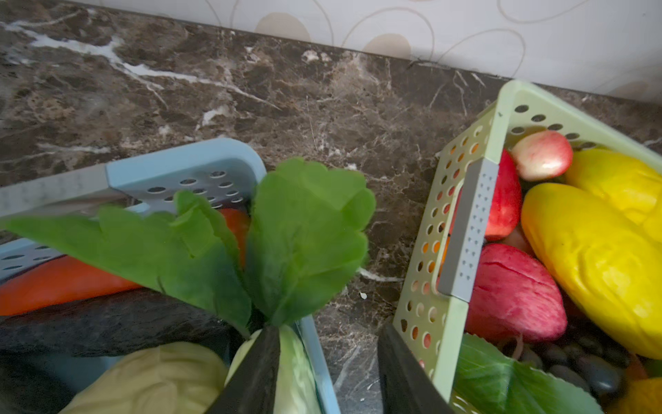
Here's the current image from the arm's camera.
How far ahead of the fingertips is the green leaf at pixel <500, 384>, measured along the gripper's pointing direction? Report lengths in inches. Answer: Roughly 0.5 inches
Could you tell me the side and height adjustment to line the gripper up with the green leaf at pixel <500, 384>? Report lengths in inches. Answer: Right: 3.8 inches; down: 2.1 inches
In your own frame, how far and which ways do you need to move to touch the blue basket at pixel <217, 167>? Report lengths in inches. Answer: Left: 2.2 inches; up: 2.0 inches; forward: 2.1 inches
